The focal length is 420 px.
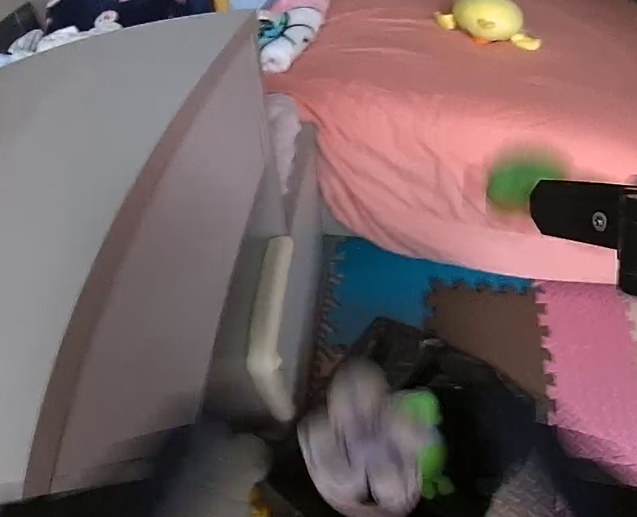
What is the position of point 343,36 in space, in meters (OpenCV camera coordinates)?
(0.044, -0.512, 0.870)

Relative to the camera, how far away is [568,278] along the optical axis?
92.0 centimetres

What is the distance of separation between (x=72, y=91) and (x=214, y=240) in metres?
0.17

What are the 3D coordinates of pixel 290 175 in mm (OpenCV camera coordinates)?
(-45, -131, 652)

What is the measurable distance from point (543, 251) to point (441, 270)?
0.27m

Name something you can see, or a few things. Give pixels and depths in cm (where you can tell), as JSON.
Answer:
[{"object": "checked cloth ball", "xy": [363, 442]}, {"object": "grey desk", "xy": [23, 187], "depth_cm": 20.5}]

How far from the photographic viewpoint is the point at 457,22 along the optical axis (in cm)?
90.7

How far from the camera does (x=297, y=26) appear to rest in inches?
31.30

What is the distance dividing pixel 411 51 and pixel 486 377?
0.68m

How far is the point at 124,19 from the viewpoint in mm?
486

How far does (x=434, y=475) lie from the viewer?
2.193ft

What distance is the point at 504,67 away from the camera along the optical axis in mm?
798

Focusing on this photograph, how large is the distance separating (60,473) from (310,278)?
68.4 centimetres

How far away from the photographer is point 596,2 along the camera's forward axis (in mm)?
1280

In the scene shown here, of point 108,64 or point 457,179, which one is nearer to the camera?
point 108,64

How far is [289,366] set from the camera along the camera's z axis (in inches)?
23.69

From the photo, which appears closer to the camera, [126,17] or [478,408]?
[126,17]
